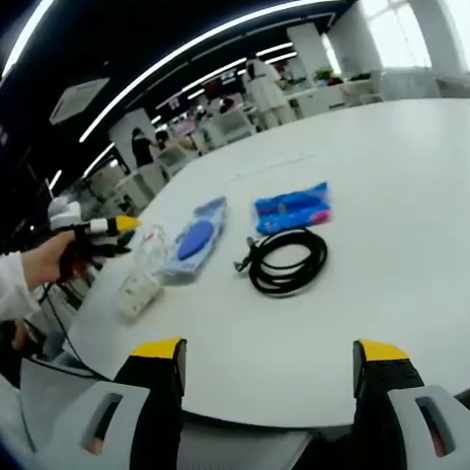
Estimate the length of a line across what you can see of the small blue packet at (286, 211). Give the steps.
Physical span ≈ 13.0 cm
Opposite edges: (255, 219), (328, 201)
Span in the image = √((328 − 255)² + (219 − 201)²) = 75 px
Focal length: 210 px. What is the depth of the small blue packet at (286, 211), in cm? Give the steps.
Distance from the camera = focal length × physical span / span in the image = 210 × 13.0 / 75 = 36.4 cm
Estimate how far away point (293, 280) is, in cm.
25.9
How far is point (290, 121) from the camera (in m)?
2.615
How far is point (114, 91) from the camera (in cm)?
263.7
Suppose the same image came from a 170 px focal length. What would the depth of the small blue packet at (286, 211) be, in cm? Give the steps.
Distance from the camera = focal length × physical span / span in the image = 170 × 13.0 / 75 = 29.5 cm
